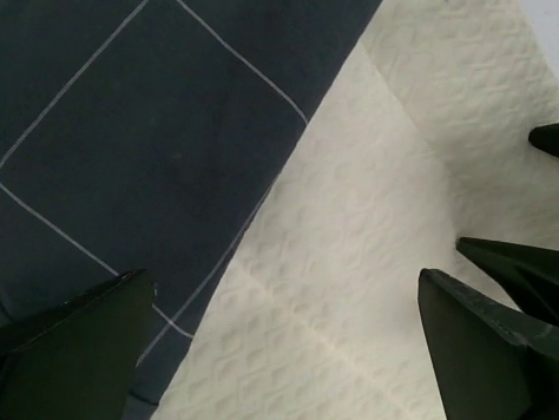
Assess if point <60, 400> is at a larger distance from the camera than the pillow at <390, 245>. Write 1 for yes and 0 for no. 0
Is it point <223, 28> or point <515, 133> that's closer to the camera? Point <223, 28>.
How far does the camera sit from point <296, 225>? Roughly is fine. 23cm.
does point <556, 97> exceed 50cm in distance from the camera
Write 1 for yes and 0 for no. 0
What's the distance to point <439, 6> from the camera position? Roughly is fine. 24cm.
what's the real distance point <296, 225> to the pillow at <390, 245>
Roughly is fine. 5cm.
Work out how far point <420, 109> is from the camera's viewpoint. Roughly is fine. 25cm.
